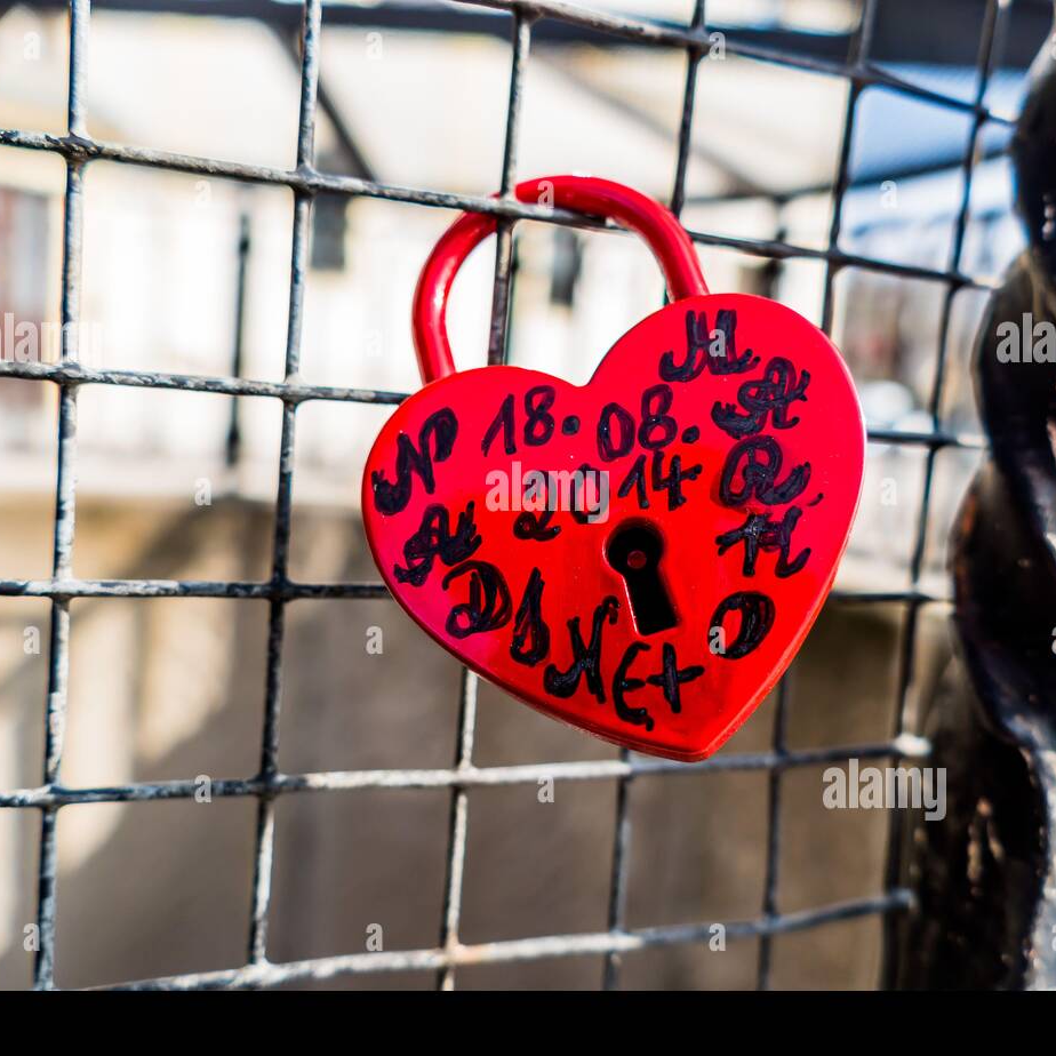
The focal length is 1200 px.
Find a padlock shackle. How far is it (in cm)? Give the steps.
Pixel: (562, 198)
Edge pixels: (414, 296), (670, 213)
Size in pixels = √((670 − 414)² + (296 − 213)²) = 269 px
Real size ≈ 3.3 cm
Depth = focal length × real size / size in pixels = 1200 × 3.3 / 269 = 14.7 cm
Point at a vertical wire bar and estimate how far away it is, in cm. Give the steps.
Pixel: (494, 354)
Edge pixels: (442, 986), (517, 13)
Size in pixels = √((517 − 442)² + (986 − 13)²) = 976 px
Real size ≈ 14.3 cm
Depth = focal length × real size / size in pixels = 1200 × 14.3 / 976 = 17.6 cm
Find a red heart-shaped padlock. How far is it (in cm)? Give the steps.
Pixel: (621, 501)
Edge pixels: (621, 742), (625, 189)
Size in pixels = √((625 − 621)² + (742 − 189)²) = 553 px
Real size ≈ 6.3 cm
Depth = focal length × real size / size in pixels = 1200 × 6.3 / 553 = 13.7 cm
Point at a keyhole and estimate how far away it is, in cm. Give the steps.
Pixel: (641, 576)
Edge pixels: (626, 522), (657, 632)
Size in pixels = √((657 − 626)² + (632 − 522)²) = 114 px
Real size ≈ 1.3 cm
Depth = focal length × real size / size in pixels = 1200 × 1.3 / 114 = 13.7 cm
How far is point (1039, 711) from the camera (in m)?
0.174
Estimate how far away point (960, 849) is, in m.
0.184
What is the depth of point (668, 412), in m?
0.136
